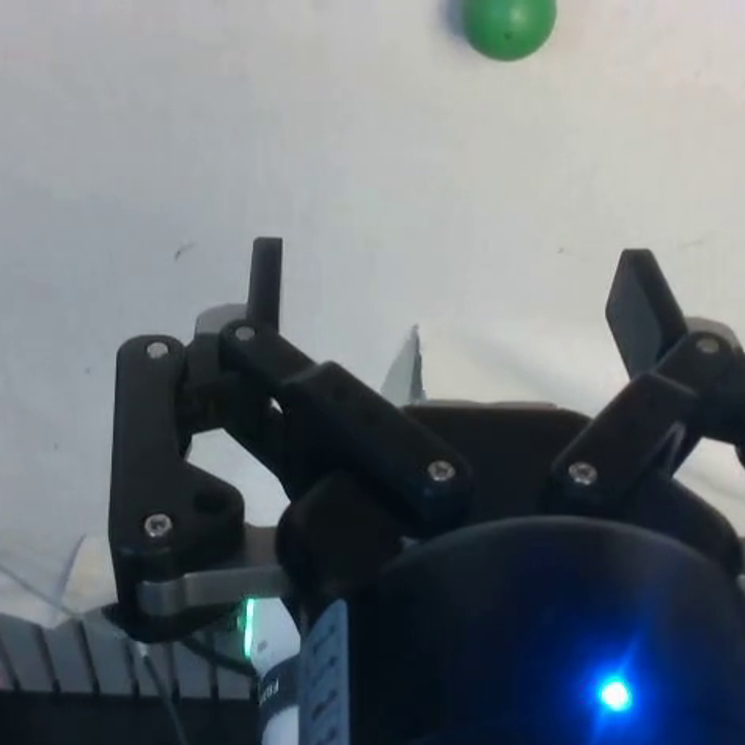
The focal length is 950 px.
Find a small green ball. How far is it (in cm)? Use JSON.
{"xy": [505, 30], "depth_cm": 43.5}
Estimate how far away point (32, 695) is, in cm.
99.7
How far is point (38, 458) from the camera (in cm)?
72.2
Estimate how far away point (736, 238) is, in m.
0.56
